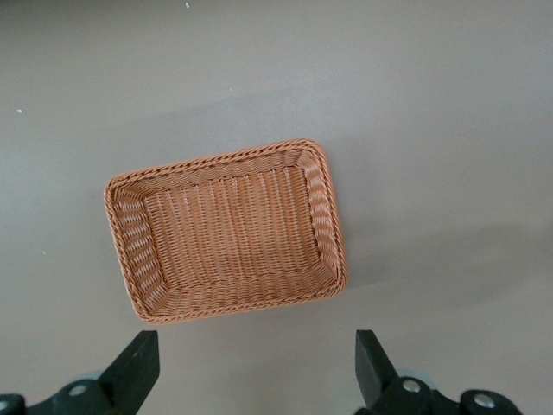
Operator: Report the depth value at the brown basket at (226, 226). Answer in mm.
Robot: Somewhere near 568 millimeters.
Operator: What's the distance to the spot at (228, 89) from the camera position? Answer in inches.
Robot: Around 21.3 inches.
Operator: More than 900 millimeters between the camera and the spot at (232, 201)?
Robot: no
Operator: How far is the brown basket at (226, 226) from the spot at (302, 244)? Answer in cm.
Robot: Looks like 13.2 centimeters.
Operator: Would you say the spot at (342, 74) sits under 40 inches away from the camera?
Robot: yes
